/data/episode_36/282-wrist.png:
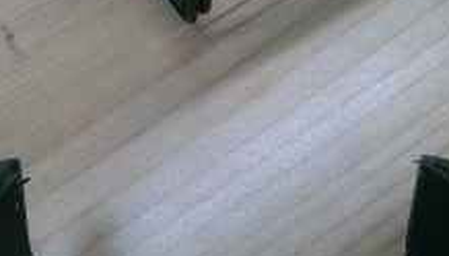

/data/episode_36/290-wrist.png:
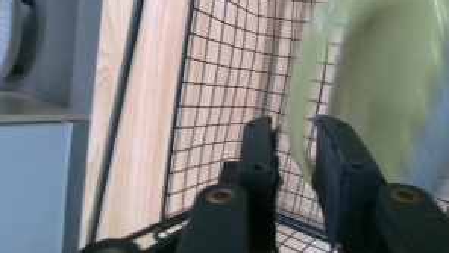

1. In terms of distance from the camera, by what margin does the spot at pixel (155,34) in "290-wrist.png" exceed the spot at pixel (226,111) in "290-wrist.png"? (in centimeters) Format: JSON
{"value_cm": 4.2}
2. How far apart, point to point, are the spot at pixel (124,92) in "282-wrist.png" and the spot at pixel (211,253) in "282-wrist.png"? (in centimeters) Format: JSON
{"value_cm": 5.4}
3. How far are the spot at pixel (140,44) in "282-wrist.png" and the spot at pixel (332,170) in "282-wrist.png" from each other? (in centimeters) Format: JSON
{"value_cm": 6.9}
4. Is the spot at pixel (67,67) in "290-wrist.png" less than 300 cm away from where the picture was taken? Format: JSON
{"value": true}
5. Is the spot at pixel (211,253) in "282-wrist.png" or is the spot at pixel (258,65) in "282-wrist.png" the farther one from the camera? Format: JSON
{"value": "spot at pixel (258,65) in \"282-wrist.png\""}
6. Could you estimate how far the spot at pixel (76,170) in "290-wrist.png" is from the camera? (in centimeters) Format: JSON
{"value_cm": 133.0}
